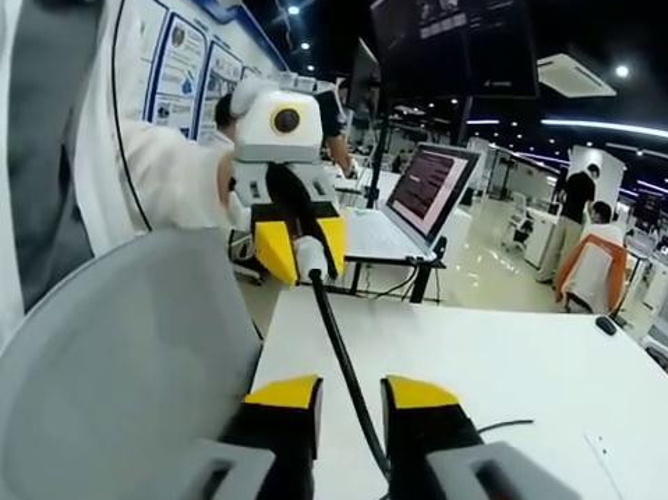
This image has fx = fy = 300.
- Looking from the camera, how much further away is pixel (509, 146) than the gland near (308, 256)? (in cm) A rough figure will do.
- 431 centimeters
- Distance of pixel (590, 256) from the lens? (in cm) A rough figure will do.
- 192 centimeters
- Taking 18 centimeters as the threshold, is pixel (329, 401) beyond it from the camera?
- yes
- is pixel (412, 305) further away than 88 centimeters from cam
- no
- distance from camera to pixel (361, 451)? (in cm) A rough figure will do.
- 31 centimeters
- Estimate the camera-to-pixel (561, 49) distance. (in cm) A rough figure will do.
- 157 centimeters
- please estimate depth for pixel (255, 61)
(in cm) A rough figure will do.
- 312 centimeters
